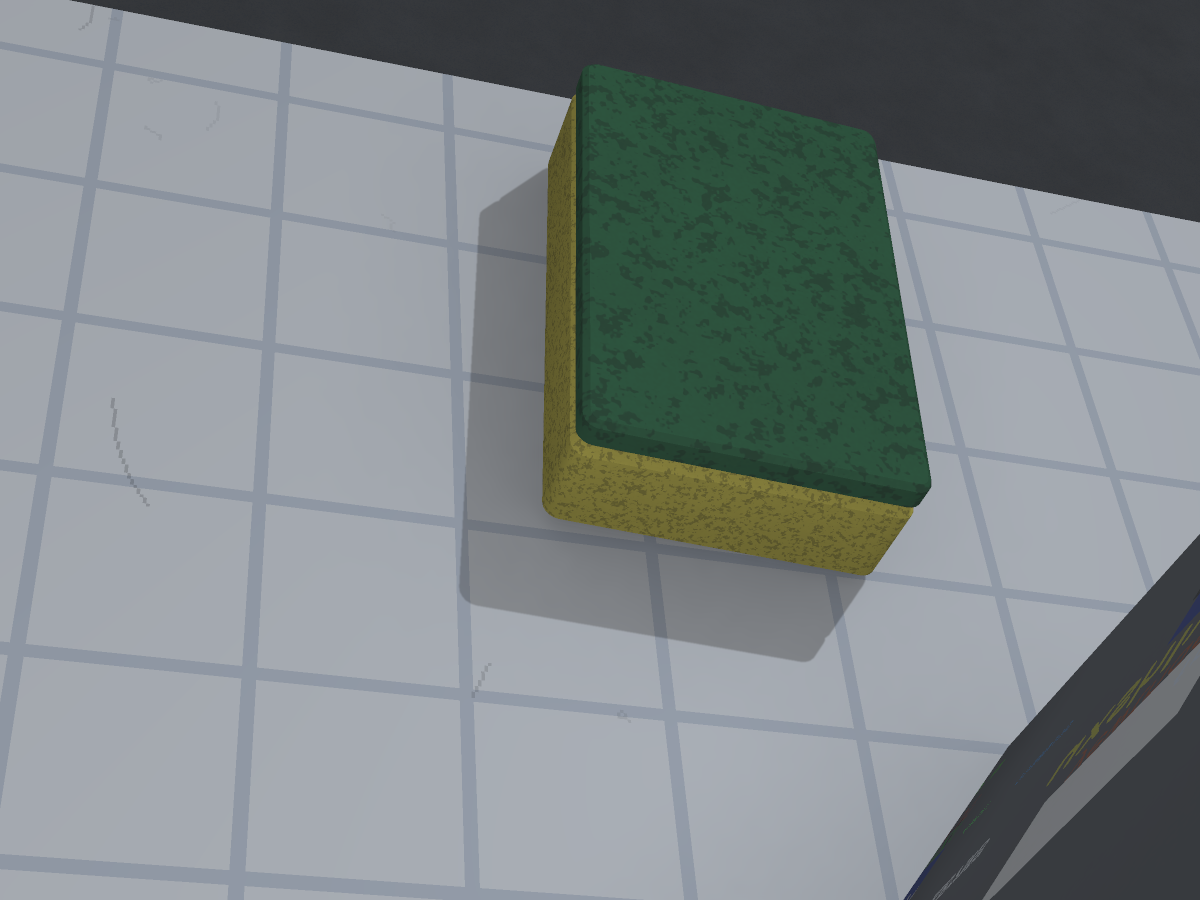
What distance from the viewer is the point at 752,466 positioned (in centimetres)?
28.7

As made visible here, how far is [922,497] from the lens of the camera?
29.4 cm

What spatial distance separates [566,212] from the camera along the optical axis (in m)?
0.326

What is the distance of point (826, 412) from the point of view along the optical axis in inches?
11.68

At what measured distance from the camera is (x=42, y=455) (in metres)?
0.277

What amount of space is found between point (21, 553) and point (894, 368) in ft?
0.476

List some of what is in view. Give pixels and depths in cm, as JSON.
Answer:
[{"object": "sponge", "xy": [725, 329], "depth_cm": 30.2}]

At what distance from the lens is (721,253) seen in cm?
31.5

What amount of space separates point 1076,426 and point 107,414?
185mm

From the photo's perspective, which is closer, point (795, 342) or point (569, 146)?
point (795, 342)

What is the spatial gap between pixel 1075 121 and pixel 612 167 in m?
1.380

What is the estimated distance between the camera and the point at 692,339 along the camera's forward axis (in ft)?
0.979

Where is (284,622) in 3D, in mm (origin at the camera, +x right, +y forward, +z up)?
(-47, 271, -26)

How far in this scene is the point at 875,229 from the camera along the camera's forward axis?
33.2cm

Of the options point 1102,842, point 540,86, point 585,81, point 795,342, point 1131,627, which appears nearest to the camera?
point 1102,842

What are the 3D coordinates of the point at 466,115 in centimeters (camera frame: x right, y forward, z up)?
(-2.7, 36.0, 6.7)

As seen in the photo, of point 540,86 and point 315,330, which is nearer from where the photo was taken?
point 315,330

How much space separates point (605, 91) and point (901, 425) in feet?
0.283
